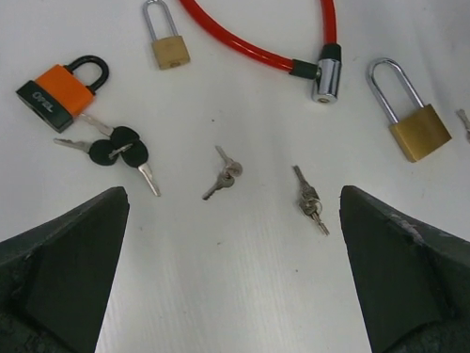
**Question:** Pushing the orange padlock at x=57, y=95 from its left side in the image, would it travel toward the middle or the edge of the photo?
**Answer:** The middle.

**Question:** Taking horizontal pixel position as a number rising toward the right, does the brass padlock at x=421, y=133 score lower than the small silver key at x=225, y=180?
**Answer:** No.

**Question:** If some code reports x(the brass padlock at x=421, y=133) < x(the small silver key at x=225, y=180) for this photo, which way across the image, right or left, does its x-axis run?
**Answer:** Left.

**Question:** Pushing the orange padlock at x=57, y=95 from its right side in the image, would it travel toward the edge or the middle of the photo?
**Answer:** The edge.

